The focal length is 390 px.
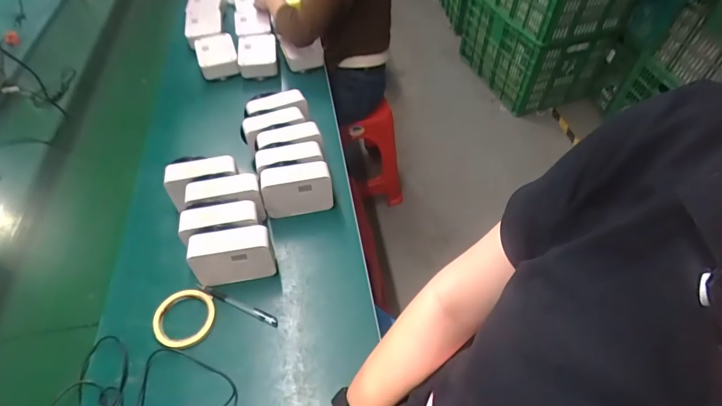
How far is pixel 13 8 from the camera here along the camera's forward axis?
1058mm

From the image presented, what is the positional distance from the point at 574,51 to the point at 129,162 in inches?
74.00

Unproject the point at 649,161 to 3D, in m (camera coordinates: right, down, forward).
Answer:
(0.164, -0.024, 0.221)

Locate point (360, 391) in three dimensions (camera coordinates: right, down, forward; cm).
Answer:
(0.0, 21.1, 43.3)

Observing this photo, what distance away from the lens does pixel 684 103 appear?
22.0cm

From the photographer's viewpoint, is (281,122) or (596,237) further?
(281,122)

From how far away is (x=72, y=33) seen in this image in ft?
4.201

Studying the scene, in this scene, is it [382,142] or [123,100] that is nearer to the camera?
[123,100]

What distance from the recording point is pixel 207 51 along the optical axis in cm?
101.2

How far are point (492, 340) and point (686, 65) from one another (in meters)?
1.746

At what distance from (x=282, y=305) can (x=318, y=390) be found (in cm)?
14.6

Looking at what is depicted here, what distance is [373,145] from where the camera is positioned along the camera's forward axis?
150.2 centimetres

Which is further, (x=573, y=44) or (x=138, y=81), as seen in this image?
(x=573, y=44)

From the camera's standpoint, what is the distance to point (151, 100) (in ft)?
3.270

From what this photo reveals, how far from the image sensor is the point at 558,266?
0.241m

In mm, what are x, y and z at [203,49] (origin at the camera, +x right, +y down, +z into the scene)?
(-417, -405, 1025)

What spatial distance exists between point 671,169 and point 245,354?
0.578 metres

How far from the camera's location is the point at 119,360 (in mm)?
582

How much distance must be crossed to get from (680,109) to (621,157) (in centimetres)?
3.8

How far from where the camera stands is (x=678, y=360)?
16.7cm

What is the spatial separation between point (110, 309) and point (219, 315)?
0.589 ft

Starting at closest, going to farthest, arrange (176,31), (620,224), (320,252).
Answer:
(620,224)
(320,252)
(176,31)

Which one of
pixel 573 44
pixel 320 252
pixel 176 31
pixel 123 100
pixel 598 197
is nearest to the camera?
pixel 598 197
